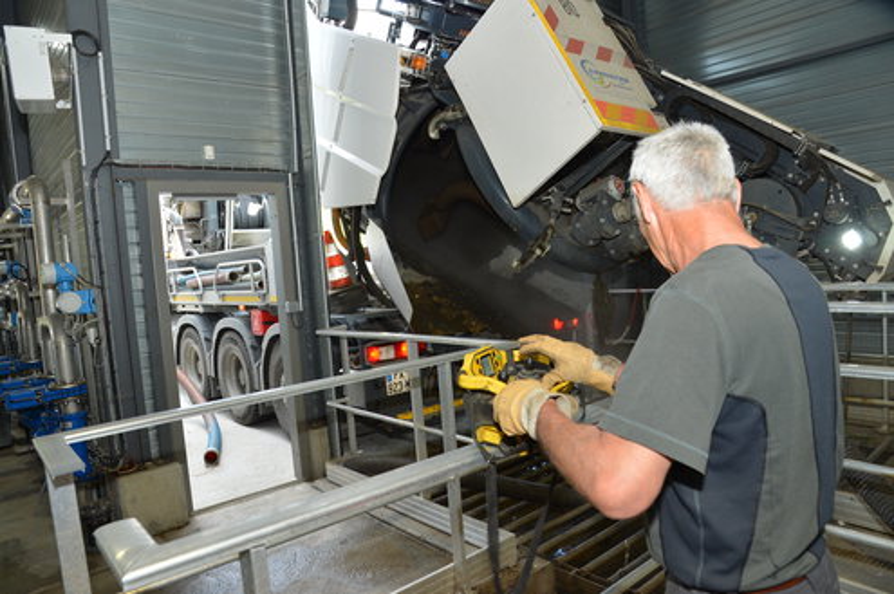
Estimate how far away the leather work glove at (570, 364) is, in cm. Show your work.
Opposite edges: (519, 349), (619, 374)
True size ≈ 20.9 cm
Size in the image = √((619 − 519)² + (374 − 349)²) = 103 px
Focal length ≈ 600 px
Distance = focal length × true size / size in the image = 600 × 20.9 / 103 = 121.7 cm
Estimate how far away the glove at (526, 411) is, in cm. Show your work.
Opposite edges: (492, 409), (579, 409)
True size ≈ 16.2 cm
Size in the image = 579 − 492 = 87 px
Distance = focal length × true size / size in the image = 600 × 16.2 / 87 = 111.7 cm
